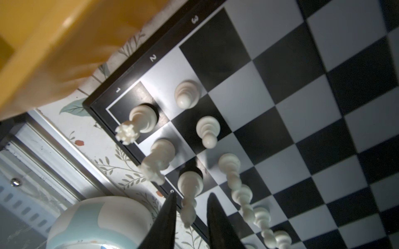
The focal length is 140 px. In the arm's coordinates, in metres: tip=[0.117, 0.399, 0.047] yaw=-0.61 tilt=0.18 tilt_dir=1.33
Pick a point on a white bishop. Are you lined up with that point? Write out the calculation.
White bishop: pixel (189, 185)
Going straight down, the gripper lands at: (191, 201)
Error right in the image: about -0.001 m
Error up in the image: about 0.005 m
Image right, in the arm's axes = (cos(yaw), sin(yaw)) = (cos(-0.61), sin(-0.61)) = (0.820, -0.573)
Image up, in the arm's axes = (-sin(yaw), cos(yaw)) = (0.573, 0.820)
Move = error right * image right + error up * image up = -0.001 * (0.820, -0.573) + 0.005 * (0.573, 0.820) = (0.002, 0.005) m
Goal = tip + move = (0.117, 0.399) + (0.002, 0.005) = (0.119, 0.404) m
Distance to move = sqrt(0.002^2 + 0.005^2) = 0.005 m
Lined up (within 0.02 m)? 0.005 < 0.02, so yes
